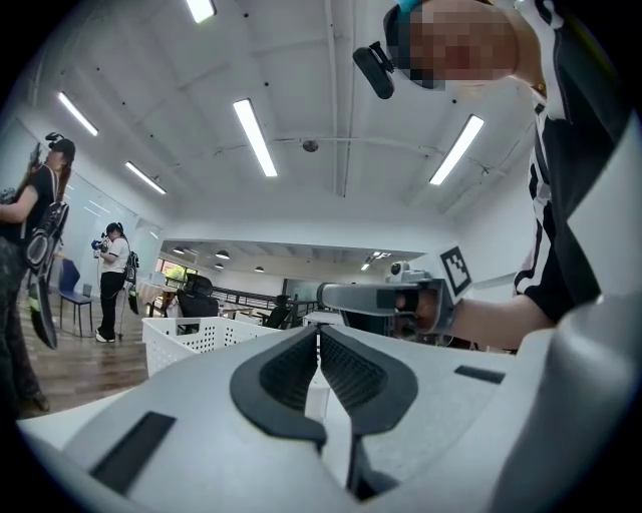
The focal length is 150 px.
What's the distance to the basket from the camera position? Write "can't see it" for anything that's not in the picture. The estimated depth of the basket from the camera is 0.30 metres.
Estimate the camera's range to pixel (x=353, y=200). The depth of pixel (x=353, y=200) is 3.34 metres.
